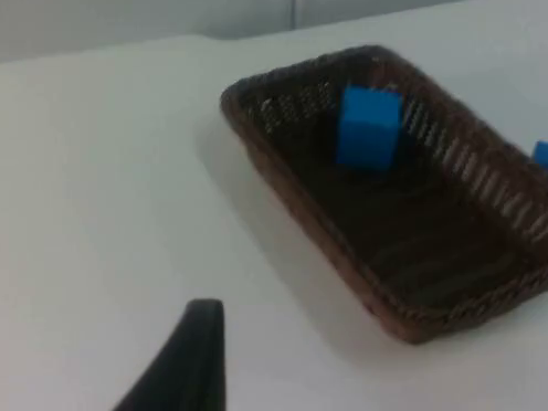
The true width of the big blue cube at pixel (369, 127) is 5.3cm.
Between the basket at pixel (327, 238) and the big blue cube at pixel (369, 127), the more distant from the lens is the big blue cube.
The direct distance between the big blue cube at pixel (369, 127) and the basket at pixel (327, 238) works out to 12.8cm.
